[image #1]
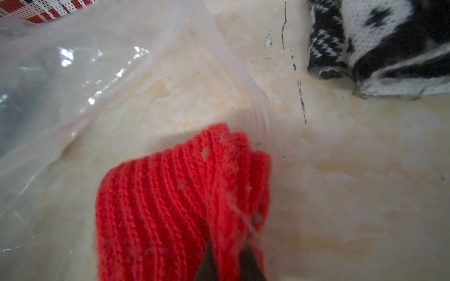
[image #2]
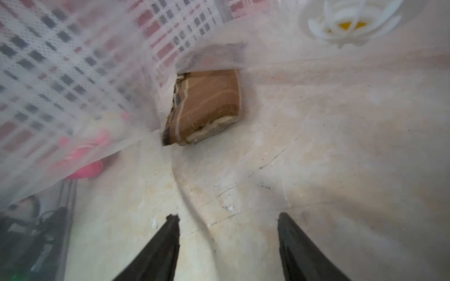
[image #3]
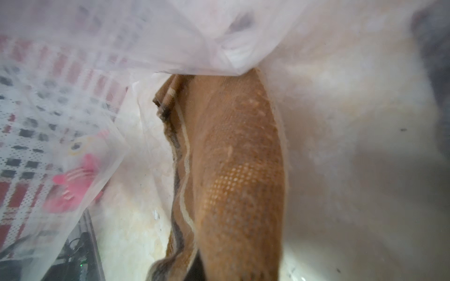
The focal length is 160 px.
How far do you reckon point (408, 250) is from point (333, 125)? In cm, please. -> 8.6 cm
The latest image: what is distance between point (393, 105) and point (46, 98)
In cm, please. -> 73.0 cm
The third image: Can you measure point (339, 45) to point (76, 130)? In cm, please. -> 69.6 cm
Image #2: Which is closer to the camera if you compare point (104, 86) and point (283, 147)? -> point (283, 147)
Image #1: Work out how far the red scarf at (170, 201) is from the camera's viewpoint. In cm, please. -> 9.9 cm
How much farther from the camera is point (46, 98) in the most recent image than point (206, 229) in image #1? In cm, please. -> 35.8 cm
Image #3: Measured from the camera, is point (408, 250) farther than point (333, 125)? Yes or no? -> no
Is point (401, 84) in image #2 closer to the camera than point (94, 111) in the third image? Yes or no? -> yes
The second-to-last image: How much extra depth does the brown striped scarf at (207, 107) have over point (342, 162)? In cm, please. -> 7.8 cm
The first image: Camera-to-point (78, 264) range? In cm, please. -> 16.0 cm
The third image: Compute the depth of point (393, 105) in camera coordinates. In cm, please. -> 11.6 cm
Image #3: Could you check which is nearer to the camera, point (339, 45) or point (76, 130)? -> point (339, 45)
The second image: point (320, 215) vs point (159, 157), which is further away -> point (159, 157)
